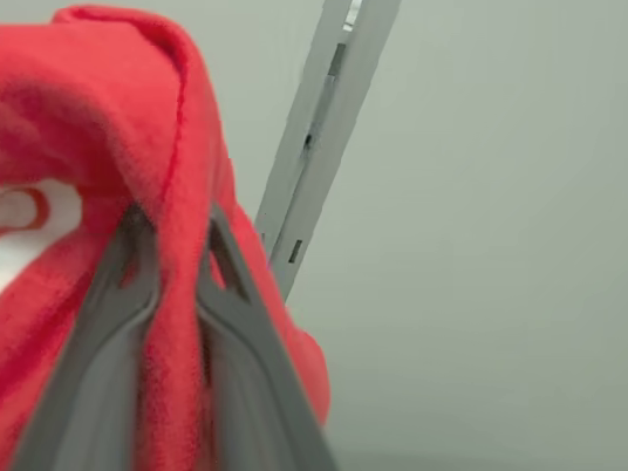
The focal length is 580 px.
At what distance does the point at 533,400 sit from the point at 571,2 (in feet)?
1.96

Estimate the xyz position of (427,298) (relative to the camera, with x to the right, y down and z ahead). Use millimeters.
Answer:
(144, 82, 840)

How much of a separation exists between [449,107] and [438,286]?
249 millimetres

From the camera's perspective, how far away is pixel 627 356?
103.5cm

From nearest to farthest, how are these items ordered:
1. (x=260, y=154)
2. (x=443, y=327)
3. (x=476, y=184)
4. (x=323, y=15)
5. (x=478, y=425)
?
(x=323, y=15), (x=260, y=154), (x=476, y=184), (x=443, y=327), (x=478, y=425)

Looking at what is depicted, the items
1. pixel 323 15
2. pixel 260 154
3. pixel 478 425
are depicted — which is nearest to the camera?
pixel 323 15

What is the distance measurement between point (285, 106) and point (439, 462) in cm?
66.8

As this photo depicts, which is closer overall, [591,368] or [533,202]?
[533,202]

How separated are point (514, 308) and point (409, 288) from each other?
6.81 inches

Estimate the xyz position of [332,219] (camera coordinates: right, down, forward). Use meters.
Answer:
(0.020, -0.020, 0.730)

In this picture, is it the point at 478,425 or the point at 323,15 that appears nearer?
the point at 323,15

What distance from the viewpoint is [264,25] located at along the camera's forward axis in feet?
1.91

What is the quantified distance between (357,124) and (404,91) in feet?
0.20

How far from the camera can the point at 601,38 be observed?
0.74 metres

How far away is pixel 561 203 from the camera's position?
840 mm

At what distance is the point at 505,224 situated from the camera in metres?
0.82

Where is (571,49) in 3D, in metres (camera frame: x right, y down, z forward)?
(0.287, -0.215, 0.732)

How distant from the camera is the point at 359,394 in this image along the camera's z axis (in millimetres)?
886

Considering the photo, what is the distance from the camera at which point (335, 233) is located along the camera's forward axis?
2.434ft

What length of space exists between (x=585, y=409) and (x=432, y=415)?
0.27 m

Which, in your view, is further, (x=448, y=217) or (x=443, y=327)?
(x=443, y=327)

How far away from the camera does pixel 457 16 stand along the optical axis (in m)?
0.66

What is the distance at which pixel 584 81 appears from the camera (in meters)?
0.76
